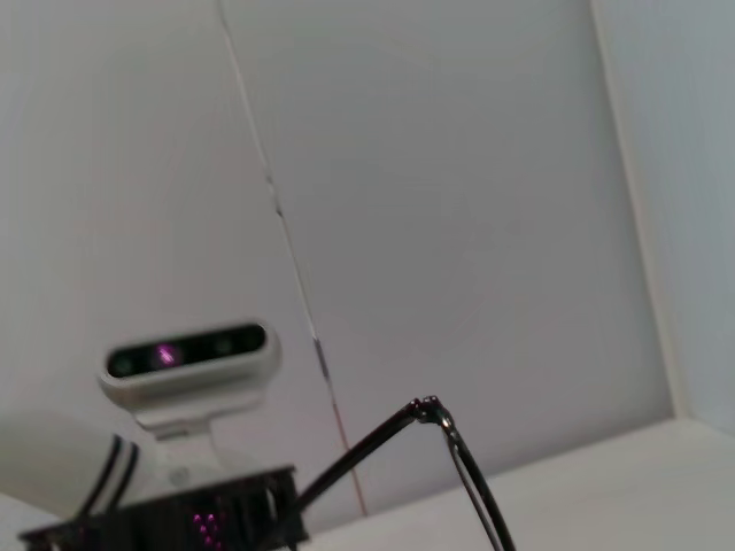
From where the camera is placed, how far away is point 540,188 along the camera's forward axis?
85.3 cm

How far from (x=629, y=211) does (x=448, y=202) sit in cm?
22.9

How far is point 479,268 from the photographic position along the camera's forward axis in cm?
84.7

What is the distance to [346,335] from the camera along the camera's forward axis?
82.2 cm

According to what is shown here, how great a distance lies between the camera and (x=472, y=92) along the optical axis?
825 mm

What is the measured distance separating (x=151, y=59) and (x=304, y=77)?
164mm

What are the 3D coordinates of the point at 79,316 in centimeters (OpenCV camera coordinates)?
(-31.8, 4.2, 75.5)

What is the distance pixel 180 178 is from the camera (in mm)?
765

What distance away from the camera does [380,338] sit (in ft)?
2.73

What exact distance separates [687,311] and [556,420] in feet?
0.68

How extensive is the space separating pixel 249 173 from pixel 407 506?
425mm

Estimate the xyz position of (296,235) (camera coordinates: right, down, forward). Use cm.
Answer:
(-9.0, -4.8, 79.9)

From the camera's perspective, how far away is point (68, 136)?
737 mm

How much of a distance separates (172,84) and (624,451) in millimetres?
654

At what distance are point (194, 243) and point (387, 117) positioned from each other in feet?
0.86

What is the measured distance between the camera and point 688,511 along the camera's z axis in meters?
0.67

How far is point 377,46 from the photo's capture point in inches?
31.40

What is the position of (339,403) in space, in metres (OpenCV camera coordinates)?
(-0.043, 0.151, 0.827)
